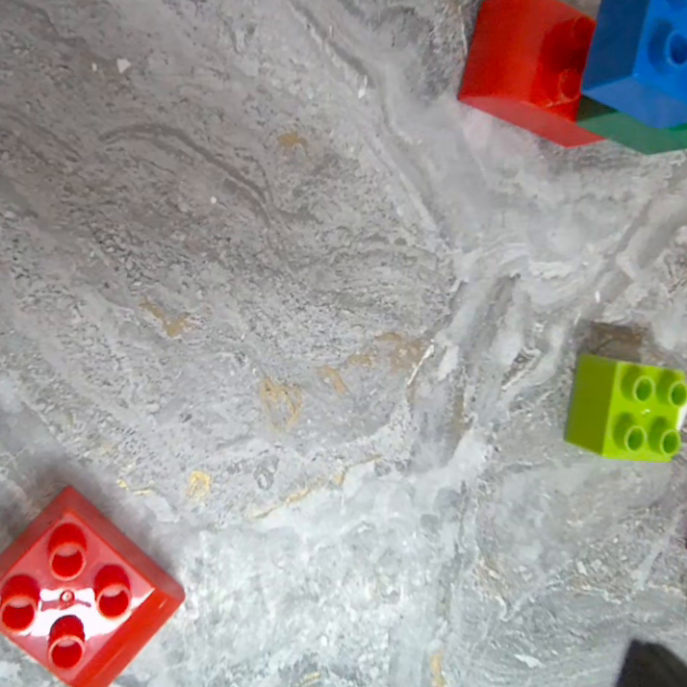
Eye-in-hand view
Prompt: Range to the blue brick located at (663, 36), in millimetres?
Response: Somewhere near 161 millimetres.

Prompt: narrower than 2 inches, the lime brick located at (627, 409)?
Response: yep

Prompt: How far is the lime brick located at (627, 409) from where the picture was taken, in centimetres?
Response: That's 22.4 centimetres.

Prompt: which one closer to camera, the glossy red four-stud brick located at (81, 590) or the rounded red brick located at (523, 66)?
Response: The glossy red four-stud brick, by the look of it.

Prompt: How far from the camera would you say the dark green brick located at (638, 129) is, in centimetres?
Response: The depth is 19.4 centimetres.

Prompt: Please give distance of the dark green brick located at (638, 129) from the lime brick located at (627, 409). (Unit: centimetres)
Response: I'd say 8.9 centimetres.

